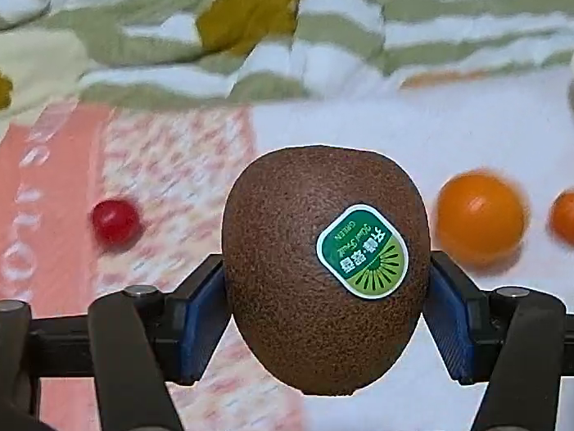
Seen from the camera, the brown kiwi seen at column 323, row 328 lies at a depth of 12.7cm.
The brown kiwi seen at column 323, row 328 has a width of 4.7cm.
